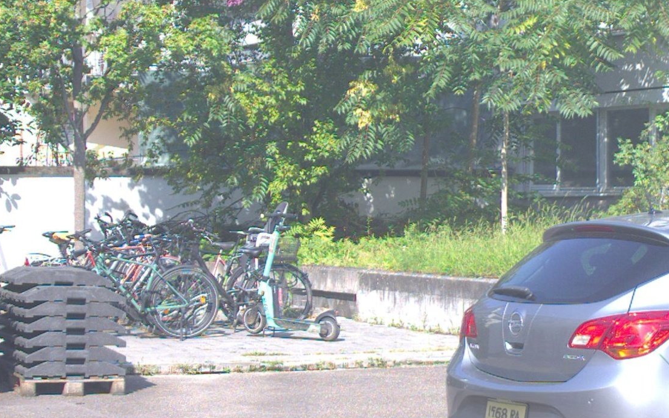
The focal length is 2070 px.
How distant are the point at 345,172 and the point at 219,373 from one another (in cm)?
813

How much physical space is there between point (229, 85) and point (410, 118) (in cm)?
259

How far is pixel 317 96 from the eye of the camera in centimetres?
2507

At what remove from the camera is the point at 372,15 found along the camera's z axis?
2354 cm

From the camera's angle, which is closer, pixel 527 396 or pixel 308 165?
pixel 527 396

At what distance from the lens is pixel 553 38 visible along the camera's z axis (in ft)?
73.8

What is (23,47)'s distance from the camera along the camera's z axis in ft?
78.1

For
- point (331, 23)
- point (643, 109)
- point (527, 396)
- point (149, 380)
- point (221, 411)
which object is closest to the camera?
point (527, 396)

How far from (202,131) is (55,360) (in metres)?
10.5

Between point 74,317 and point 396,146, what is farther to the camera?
point 396,146

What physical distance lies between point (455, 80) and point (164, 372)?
9.80 meters

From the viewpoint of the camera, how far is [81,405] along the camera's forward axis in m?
15.3

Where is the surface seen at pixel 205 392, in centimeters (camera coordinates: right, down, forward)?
(-103, 145, 1655)

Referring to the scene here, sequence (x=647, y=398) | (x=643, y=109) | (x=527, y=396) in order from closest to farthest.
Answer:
(x=647, y=398) < (x=527, y=396) < (x=643, y=109)

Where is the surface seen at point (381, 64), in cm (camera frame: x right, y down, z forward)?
(63, -192, 2768)

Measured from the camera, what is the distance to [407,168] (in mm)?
30286

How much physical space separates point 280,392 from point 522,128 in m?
12.0

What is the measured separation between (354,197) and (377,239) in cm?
143

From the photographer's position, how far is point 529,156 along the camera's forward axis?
25.8 meters

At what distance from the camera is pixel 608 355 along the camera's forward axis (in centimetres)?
915

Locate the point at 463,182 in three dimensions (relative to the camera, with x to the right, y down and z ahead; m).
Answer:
(1.63, -0.33, 26.25)

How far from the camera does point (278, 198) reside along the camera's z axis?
25500mm

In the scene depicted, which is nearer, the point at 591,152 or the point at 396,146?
the point at 396,146
